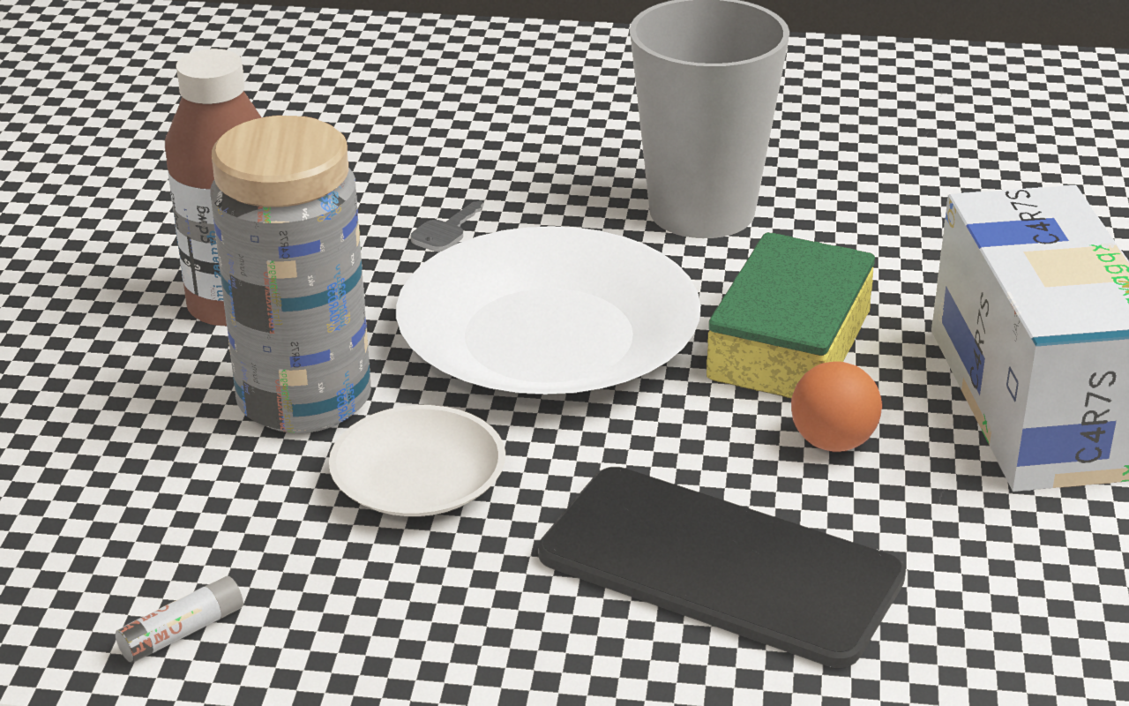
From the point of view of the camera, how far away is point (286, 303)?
83.5 centimetres

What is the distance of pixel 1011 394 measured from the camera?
2.740 ft

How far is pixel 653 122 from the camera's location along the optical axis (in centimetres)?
98.7

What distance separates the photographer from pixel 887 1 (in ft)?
4.160

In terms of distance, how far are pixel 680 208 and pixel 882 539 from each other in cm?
25.6

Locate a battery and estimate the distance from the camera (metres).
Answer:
(179, 619), 0.763 metres

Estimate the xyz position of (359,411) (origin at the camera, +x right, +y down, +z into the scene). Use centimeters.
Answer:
(-9.4, 2.7, 89.5)

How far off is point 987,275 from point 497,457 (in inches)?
9.01

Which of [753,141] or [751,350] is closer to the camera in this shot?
[751,350]

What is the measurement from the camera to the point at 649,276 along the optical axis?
0.960m

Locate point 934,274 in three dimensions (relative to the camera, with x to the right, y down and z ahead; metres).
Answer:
(0.188, -0.040, 0.988)

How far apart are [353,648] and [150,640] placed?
0.257 ft

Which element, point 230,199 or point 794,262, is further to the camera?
point 794,262

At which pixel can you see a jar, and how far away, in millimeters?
(291,272), 826 millimeters

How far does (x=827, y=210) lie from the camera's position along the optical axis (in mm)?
1042

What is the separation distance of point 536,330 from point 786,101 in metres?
0.285

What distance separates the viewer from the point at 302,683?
750 millimetres

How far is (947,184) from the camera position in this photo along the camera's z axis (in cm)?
106.4

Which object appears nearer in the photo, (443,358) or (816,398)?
(816,398)
